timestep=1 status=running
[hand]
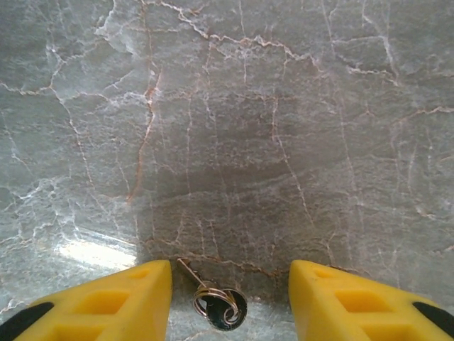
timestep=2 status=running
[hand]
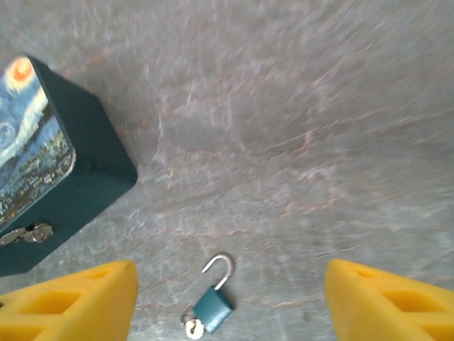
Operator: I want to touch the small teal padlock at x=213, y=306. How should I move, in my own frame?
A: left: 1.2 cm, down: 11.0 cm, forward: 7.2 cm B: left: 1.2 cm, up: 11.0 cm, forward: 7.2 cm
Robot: A
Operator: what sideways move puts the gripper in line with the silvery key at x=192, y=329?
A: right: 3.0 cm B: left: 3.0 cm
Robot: B
